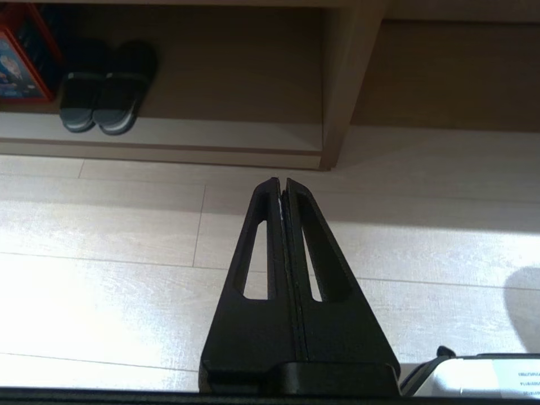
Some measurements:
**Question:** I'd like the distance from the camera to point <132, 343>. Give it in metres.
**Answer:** 0.672 m

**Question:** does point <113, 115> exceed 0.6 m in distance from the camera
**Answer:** yes

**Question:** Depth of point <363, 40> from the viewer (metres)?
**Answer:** 0.543 m

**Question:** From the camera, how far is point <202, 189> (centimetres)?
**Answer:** 82.4 cm

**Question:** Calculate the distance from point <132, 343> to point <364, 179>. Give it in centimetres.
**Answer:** 58.6 cm

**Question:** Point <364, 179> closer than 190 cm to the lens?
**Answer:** yes

